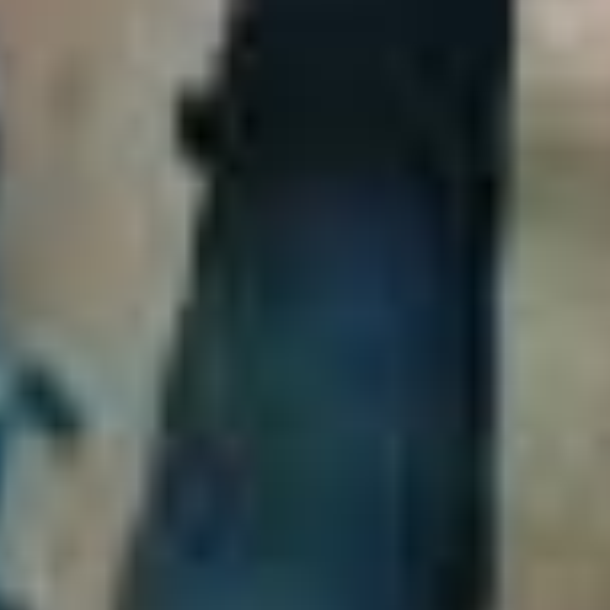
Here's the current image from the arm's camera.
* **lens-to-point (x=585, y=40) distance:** 33.4 cm
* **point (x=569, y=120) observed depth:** 32.7 cm
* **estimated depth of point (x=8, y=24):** 17.1 cm
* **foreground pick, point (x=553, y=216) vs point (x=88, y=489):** Point (x=88, y=489)
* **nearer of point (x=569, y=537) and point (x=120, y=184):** Point (x=120, y=184)
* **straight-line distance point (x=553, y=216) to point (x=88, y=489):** 15.9 cm
